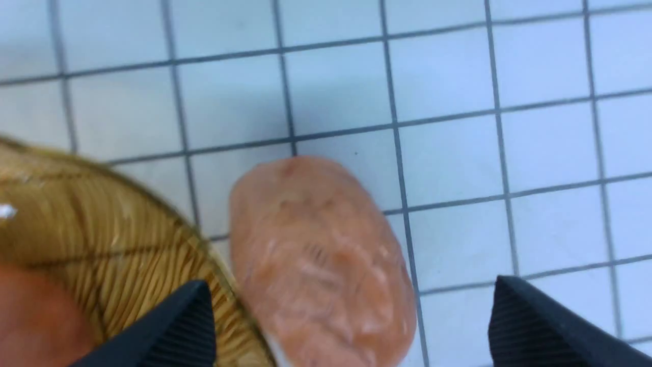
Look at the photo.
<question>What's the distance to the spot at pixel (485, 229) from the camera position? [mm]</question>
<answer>~212 mm</answer>
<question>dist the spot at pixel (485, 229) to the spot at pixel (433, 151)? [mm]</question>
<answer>~43 mm</answer>
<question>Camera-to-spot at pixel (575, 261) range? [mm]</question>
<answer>~215 mm</answer>
